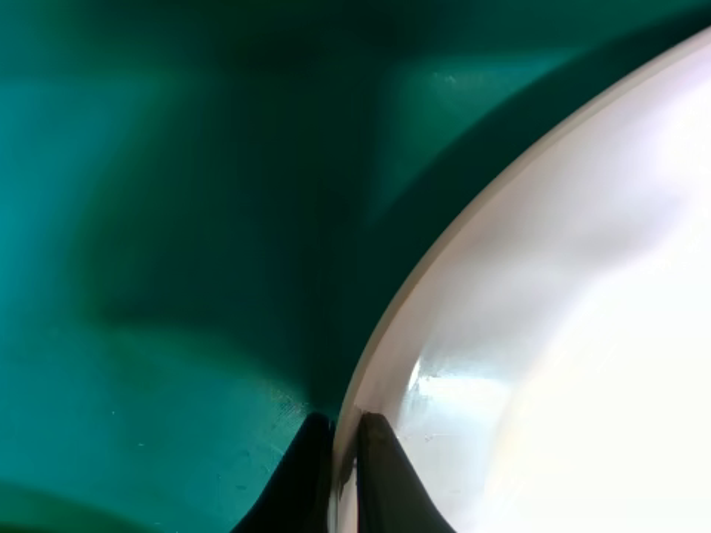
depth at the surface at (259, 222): 88 millimeters
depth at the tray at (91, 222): 89 millimeters
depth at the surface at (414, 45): 76 millimeters
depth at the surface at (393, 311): 92 millimeters
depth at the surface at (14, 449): 106 millimeters
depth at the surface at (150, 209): 88 millimeters
